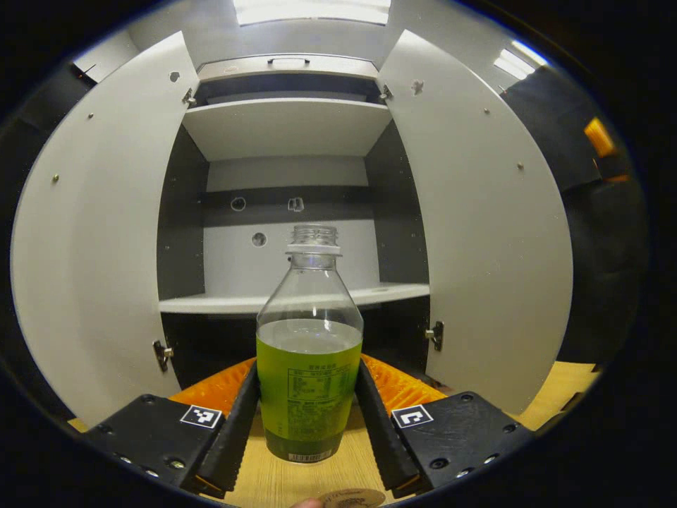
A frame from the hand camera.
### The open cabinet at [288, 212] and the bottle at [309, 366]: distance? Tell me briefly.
Around 543 millimetres, point to point.

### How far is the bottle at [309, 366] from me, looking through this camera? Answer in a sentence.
I'd say 91 millimetres.

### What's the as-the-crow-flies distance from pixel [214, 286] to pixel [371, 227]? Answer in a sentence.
It comes to 471 millimetres.

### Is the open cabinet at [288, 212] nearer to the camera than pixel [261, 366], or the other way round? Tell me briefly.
Pixel [261, 366], I think.

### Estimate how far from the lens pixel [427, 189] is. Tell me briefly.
About 366 millimetres.

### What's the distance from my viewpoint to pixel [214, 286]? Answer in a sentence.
I'd estimate 527 millimetres.

